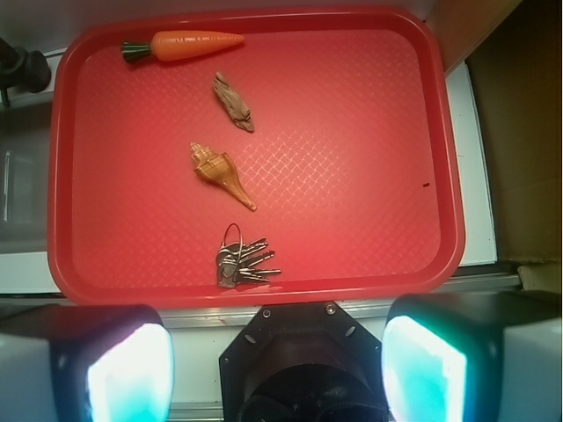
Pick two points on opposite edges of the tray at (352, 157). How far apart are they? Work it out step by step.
Actual size ≈ 41.5 cm
Opposite edges: (49, 170), (453, 146)
Apparent size = √((453 − 49)² + (170 − 146)²) = 405 px
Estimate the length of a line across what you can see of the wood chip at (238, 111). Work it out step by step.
Actual size ≈ 6.6 cm
Opposite edges: (214, 78), (253, 132)
Apparent size = √((253 − 214)² + (132 − 78)²) = 67 px
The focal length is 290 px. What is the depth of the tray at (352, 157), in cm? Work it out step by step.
Depth = focal length × actual size / apparent size = 290 × 41.5 / 405 = 29.7 cm
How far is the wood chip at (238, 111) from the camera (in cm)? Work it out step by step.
Depth = focal length × actual size / apparent size = 290 × 6.6 / 67 = 28.6 cm
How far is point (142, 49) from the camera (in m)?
0.296
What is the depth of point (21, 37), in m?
0.301
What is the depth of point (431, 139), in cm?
29.5
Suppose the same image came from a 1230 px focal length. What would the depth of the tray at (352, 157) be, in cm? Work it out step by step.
Depth = focal length × actual size / apparent size = 1230 × 41.5 / 405 = 126.0 cm
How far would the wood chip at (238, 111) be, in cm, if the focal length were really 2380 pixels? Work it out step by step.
Depth = focal length × actual size / apparent size = 2380 × 6.6 / 67 = 234.4 cm
